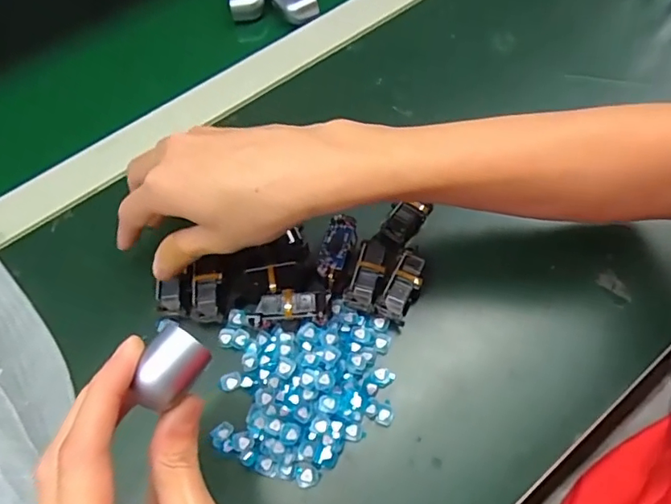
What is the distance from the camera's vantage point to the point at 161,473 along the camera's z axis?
0.21 metres

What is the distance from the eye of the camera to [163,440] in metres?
0.22

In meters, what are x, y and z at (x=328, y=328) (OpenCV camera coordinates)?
(-0.004, 0.050, 0.346)

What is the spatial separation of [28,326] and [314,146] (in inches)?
9.05

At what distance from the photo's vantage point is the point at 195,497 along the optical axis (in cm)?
20.8

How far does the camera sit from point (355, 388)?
1.088 ft

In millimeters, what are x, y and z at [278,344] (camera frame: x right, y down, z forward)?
(-36, 59, 345)

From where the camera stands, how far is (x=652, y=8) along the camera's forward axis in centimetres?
50.0

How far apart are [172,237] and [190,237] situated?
15 mm

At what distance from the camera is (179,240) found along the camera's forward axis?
0.32m

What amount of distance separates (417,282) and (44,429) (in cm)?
24.6

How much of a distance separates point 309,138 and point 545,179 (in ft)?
0.42

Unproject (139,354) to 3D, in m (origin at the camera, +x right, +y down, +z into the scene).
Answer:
(-0.077, 0.040, 0.210)

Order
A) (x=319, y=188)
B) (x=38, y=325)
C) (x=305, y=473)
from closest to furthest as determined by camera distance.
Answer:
1. (x=319, y=188)
2. (x=305, y=473)
3. (x=38, y=325)

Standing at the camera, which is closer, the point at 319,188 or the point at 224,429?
the point at 319,188

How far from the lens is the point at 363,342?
13.55 inches

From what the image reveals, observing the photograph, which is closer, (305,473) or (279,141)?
(279,141)

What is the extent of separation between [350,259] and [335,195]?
9.6 centimetres

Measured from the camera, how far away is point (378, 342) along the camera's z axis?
346mm

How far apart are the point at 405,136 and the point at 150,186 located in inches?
5.54

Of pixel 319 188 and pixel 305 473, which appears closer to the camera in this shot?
pixel 319 188

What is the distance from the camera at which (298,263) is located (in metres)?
0.36

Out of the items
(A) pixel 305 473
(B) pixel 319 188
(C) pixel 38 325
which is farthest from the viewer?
(C) pixel 38 325
